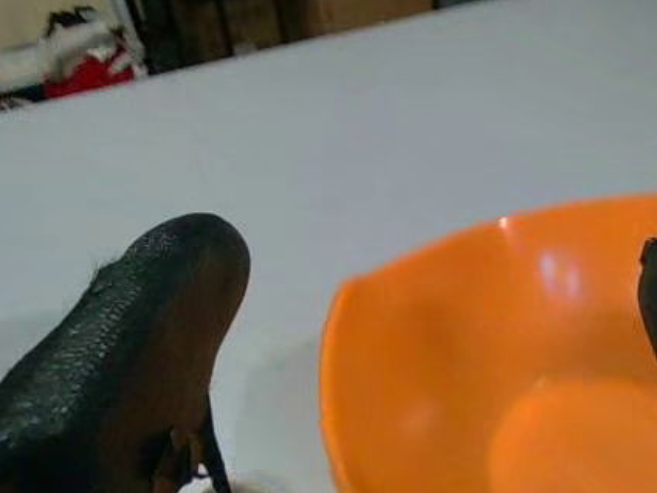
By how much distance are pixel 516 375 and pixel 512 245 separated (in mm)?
53

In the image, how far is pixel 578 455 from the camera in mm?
215

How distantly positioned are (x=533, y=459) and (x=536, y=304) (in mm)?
64

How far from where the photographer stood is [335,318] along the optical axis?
21.5cm

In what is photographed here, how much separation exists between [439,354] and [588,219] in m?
0.089

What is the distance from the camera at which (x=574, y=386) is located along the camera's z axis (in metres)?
0.239

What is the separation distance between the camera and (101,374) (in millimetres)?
64

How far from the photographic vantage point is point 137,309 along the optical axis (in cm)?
7.0

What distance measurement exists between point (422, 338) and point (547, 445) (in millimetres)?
58

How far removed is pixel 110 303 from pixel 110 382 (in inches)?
0.40

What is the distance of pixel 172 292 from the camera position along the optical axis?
3.00 inches

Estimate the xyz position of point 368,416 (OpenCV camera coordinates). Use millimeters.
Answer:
(12, 52, 197)

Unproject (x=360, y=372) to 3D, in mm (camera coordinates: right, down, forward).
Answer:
(10, 41, 208)

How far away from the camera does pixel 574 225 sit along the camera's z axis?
0.258 meters

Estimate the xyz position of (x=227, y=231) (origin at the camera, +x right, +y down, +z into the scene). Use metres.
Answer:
(-0.015, -0.002, 0.097)

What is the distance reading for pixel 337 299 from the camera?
0.223 meters

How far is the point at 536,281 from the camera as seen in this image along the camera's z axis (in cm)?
25.7
